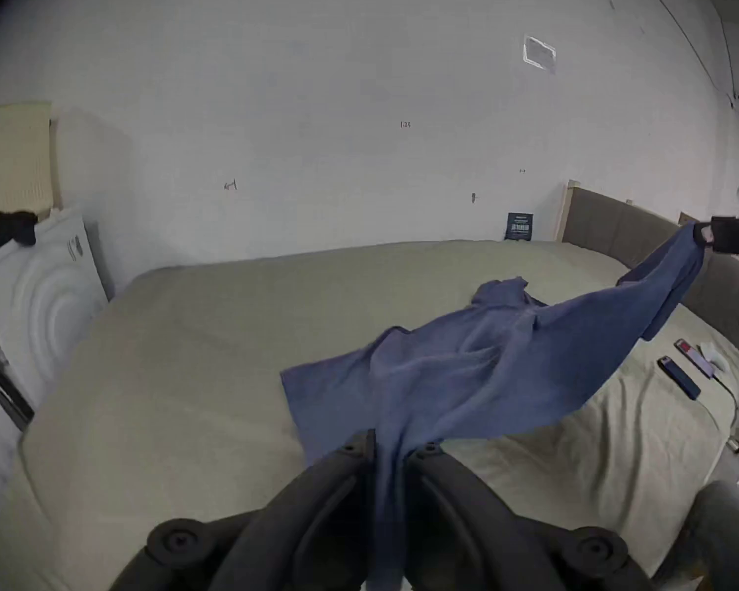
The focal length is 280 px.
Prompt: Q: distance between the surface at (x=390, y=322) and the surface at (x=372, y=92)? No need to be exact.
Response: about 84 centimetres

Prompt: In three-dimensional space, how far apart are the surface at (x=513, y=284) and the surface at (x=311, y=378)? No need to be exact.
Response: about 52 centimetres

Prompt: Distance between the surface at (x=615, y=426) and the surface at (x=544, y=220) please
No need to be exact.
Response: about 127 centimetres

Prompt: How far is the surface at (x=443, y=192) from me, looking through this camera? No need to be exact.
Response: about 109 centimetres

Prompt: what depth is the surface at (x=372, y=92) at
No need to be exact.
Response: about 85 centimetres

